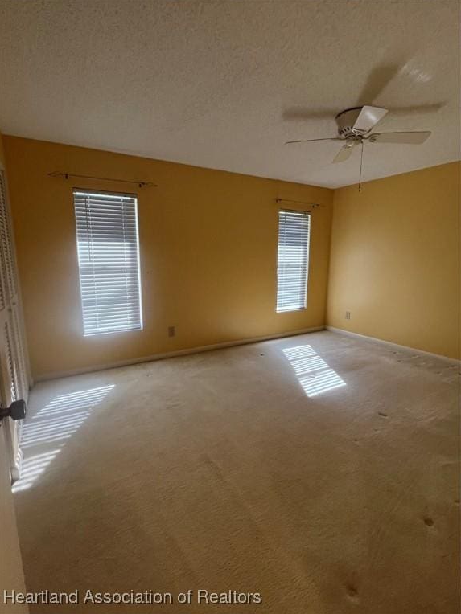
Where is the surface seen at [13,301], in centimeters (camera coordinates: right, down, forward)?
(-186, -5, 245)

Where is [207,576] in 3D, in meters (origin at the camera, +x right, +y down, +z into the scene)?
(-0.10, 1.14, 1.21)

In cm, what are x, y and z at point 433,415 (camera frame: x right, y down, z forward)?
(170, 91, 240)

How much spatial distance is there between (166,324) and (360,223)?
3286 millimetres

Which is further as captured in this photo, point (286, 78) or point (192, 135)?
point (192, 135)

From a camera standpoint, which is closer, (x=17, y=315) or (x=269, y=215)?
(x=17, y=315)

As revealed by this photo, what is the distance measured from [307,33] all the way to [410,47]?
58 cm

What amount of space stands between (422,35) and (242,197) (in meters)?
2.64

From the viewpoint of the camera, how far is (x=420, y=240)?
146 inches

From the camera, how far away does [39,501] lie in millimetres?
1565

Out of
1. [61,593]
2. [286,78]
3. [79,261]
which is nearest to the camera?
[61,593]

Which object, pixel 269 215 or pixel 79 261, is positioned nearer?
pixel 79 261

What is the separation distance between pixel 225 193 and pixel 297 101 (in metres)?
1.84

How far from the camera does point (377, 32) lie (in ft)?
4.68

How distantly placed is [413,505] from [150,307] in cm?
301

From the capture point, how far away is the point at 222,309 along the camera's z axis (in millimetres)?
4078

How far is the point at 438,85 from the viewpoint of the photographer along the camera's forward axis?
187 cm

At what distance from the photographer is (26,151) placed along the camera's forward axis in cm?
271

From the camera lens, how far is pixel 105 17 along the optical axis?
1.34 meters

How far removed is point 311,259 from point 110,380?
3.55 meters

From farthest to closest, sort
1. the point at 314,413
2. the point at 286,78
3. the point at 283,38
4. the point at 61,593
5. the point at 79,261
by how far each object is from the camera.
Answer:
the point at 79,261
the point at 314,413
the point at 286,78
the point at 283,38
the point at 61,593

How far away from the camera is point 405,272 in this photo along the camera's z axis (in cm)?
391

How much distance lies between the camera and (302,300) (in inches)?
192
